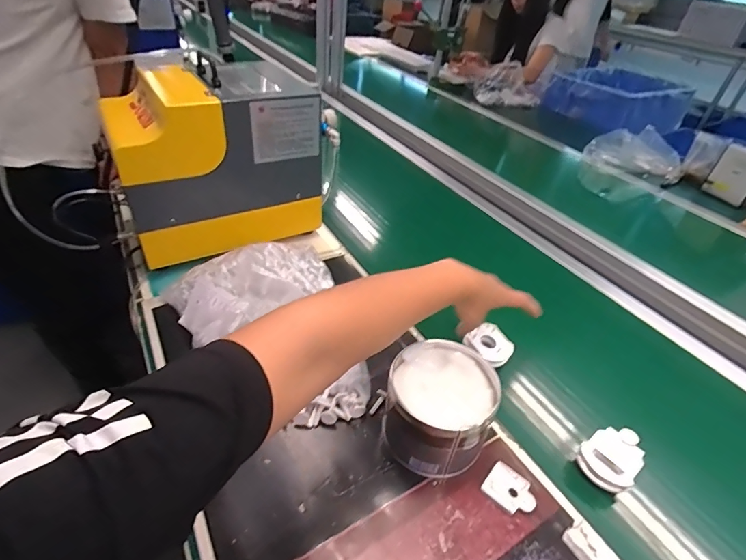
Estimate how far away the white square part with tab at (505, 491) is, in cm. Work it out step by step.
Edge pixels: (488, 473), (534, 509)
Real size ≈ 6.7 cm
Size in pixels = √((534 - 488)² + (509 - 473)²) = 58 px
Focal length ≈ 420 px
Depth = focal length · real size / size in pixels = 420 · 6.7 / 58 = 48.5 cm
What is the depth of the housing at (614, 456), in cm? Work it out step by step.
Edge pixels: (575, 460), (643, 459)
Real size ≈ 8.4 cm
Size in pixels = √((643 - 575)² + (460 - 459)²) = 68 px
Depth = focal length · real size / size in pixels = 420 · 8.4 / 68 = 51.9 cm
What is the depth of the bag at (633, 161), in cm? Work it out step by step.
Edge pixels: (578, 172), (682, 172)
Real size ≈ 34.8 cm
Size in pixels = 682 - 578 = 104 px
Depth = focal length · real size / size in pixels = 420 · 34.8 / 104 = 140.5 cm
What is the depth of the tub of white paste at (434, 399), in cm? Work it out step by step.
Edge pixels: (441, 339), (441, 478)
Real size ≈ 17.2 cm
Size in pixels = 478 - 339 = 139 px
Depth = focal length · real size / size in pixels = 420 · 17.2 / 139 = 52.0 cm
